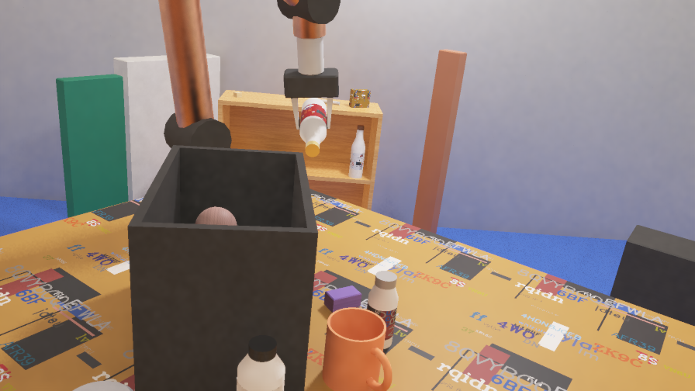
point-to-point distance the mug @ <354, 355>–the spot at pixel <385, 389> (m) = 0.054
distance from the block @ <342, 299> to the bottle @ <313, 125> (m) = 0.471
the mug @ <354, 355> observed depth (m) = 0.672
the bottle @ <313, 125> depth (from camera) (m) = 1.206
